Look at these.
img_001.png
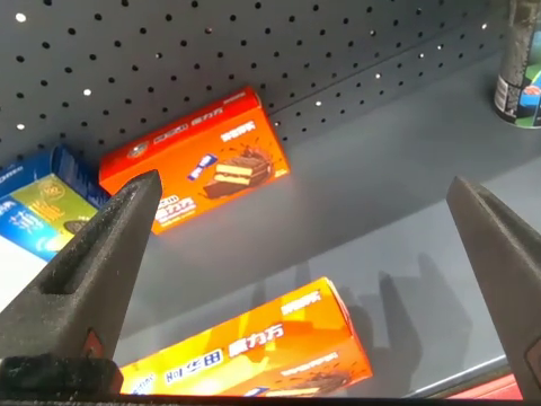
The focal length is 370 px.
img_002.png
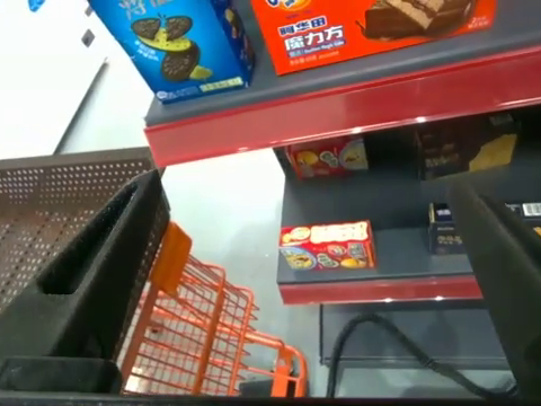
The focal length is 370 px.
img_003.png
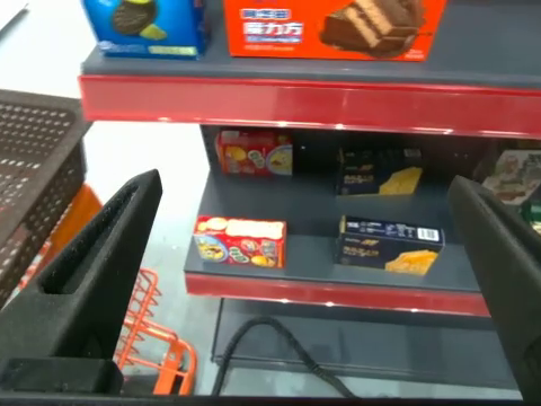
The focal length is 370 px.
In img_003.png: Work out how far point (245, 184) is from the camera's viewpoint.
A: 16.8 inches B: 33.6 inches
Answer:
B
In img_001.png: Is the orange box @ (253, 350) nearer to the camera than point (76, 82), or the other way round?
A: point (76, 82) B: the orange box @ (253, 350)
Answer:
B
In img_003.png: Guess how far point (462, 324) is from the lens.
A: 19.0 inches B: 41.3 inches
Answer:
B
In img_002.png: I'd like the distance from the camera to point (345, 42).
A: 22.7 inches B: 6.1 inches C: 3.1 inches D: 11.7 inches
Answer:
D
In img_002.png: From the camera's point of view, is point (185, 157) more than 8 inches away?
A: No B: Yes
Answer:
B
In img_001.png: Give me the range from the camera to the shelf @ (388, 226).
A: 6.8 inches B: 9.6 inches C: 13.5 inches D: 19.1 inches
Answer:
C
